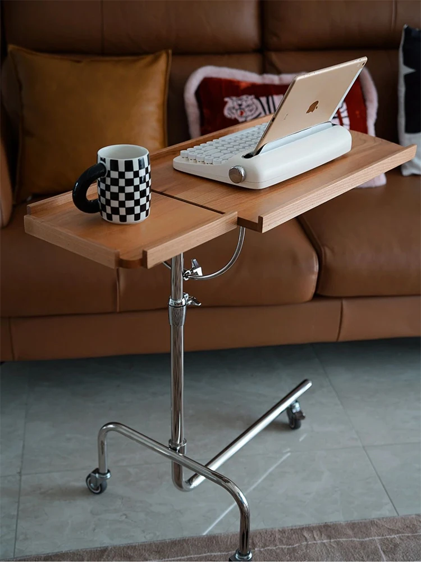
Of the tablet at <311, 100> and the pink trim pillow at <265, 100>, which sits deeper in the scene? The pink trim pillow
Let me check the distance from the pink trim pillow at <265, 100> to the white keyboard at <268, 159>. ~0.76 metres
Tell me the actual length of the white keyboard at <268, 159>. ~0.31 metres
Can you see whether the white keyboard at <268, 159> or the leather pillow at <84, 112> is farther from the camera? The leather pillow
Could you tell me how long the tablet at <311, 100> is in the real world? ~0.25 metres
